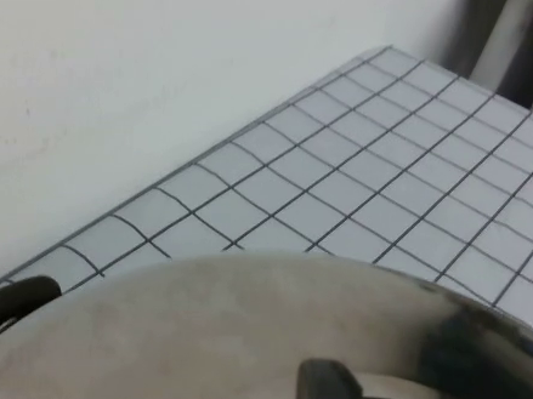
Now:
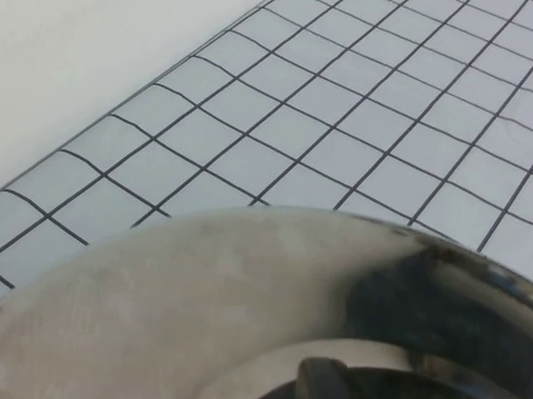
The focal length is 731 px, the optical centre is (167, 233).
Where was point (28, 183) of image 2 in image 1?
[83, 241]
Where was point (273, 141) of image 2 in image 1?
[295, 224]
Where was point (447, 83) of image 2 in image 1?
[449, 186]
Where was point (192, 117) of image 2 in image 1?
[226, 196]
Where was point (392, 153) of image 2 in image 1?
[398, 245]
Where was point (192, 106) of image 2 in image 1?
[226, 186]
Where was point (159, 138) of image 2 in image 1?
[197, 213]
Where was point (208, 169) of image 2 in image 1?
[237, 243]
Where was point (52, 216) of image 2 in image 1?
[103, 272]
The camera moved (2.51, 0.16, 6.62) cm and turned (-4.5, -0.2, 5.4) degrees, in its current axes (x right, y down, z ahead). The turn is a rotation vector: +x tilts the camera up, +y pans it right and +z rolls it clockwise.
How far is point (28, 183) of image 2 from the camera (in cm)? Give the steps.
Match in image 1: (83, 241)
Lens distortion: small
Corrected for the turn = (83, 241) rotated by (4.5, 0.2, -5.4) degrees = (84, 191)
Parallax in x = 84 − 28 = 56 px
Pixels from centre = 84 − 167 = -83 px
Depth = (focal length × move right − pixels from centre × move ahead) / parallax = (731 × 2.51 − (-83) × 6.62) / 56 = (1834.81 − (-549.46)) / 56 = 2384.27 / 56 = 42.6 cm
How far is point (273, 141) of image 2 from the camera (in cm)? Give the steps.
Match in image 1: (295, 224)
Lens distortion: small
Corrected for the turn = (295, 224) rotated by (4.5, 0.2, -5.4) degrees = (294, 154)
Parallax in x = 294 − 273 = 21 px
Pixels from centre = 294 − 167 = 127 px
Depth = (focal length × move right − pixels from centre × move ahead) / parallax = (731 × 2.51 − 127 × 6.62) / 21 = (1834.81 − 840.74) / 21 = 994.07 / 21 = 47.3 cm
